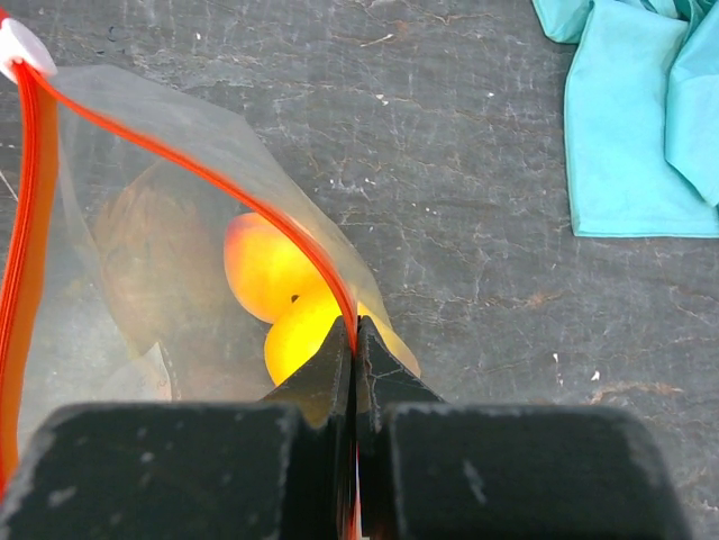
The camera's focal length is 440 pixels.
Checking: how far is point x=135, y=210 from my camera right now? I need it in millimetres.
Answer:
348 millimeters
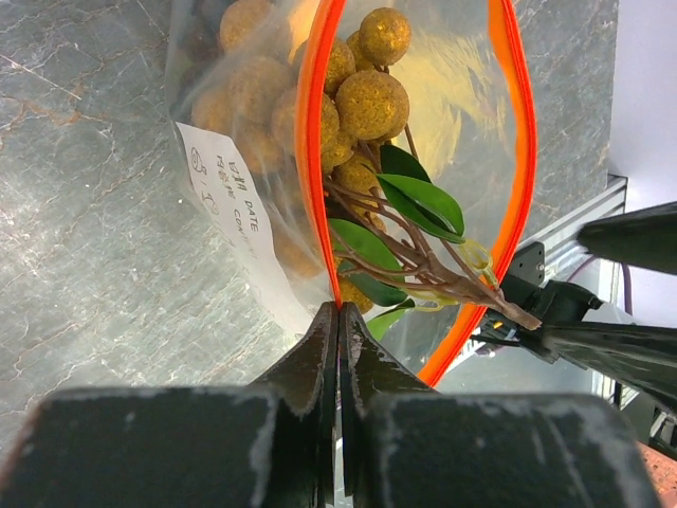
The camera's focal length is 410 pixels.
Checking: how far is point x=47, y=182 from my camera right now? I need it in millimetres.
Answer:
273 millimeters
